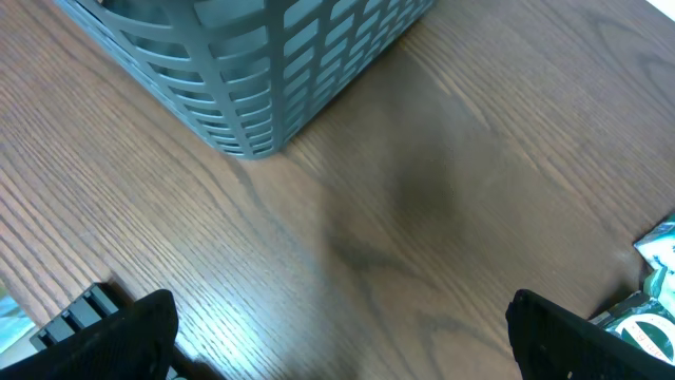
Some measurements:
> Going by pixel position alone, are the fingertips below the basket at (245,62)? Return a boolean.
True
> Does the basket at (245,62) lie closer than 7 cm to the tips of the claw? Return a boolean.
False
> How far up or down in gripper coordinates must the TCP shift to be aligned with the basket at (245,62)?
5.6 cm up
